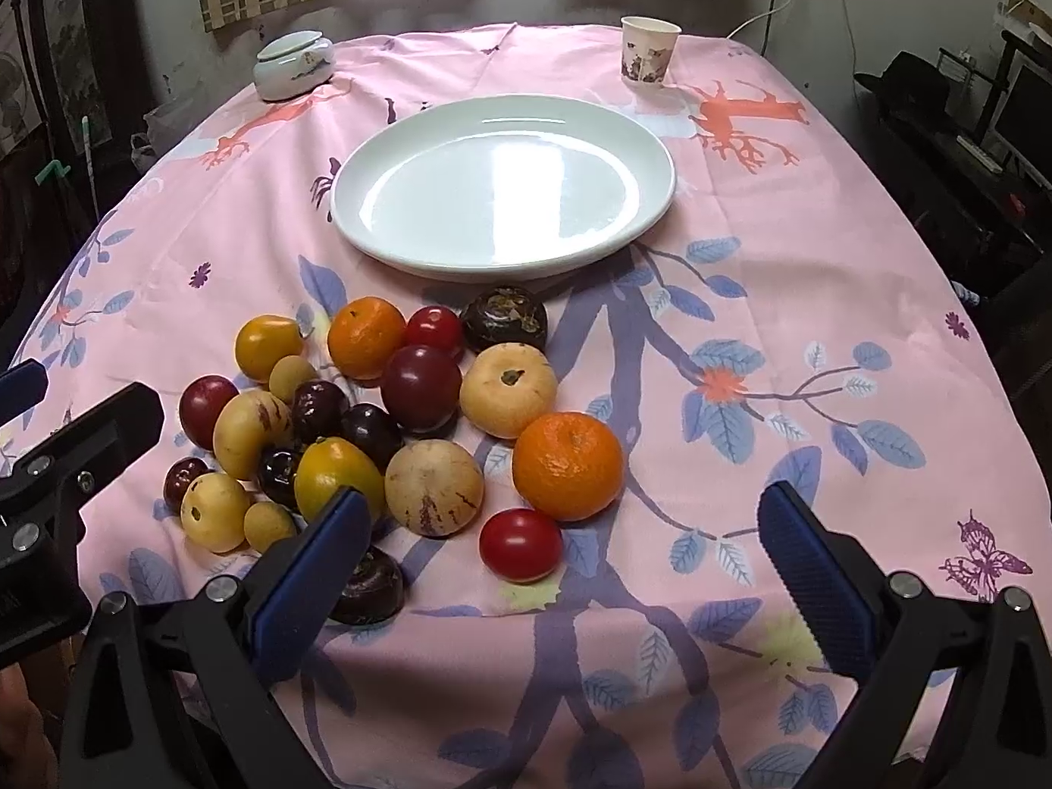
> Tell me if the large orange at (565, 456) would slide into a 2 cm opening without touching the sides. Answer in JSON.
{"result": false}
> Seen from the camera, which is farther off, the plate or the small red tomato at (519, 542)? Answer in JSON.
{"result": "plate"}
> how far away is the paper cup from the camera in this shot
Answer in cm. Round it. Answer in JSON.
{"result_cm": 44}
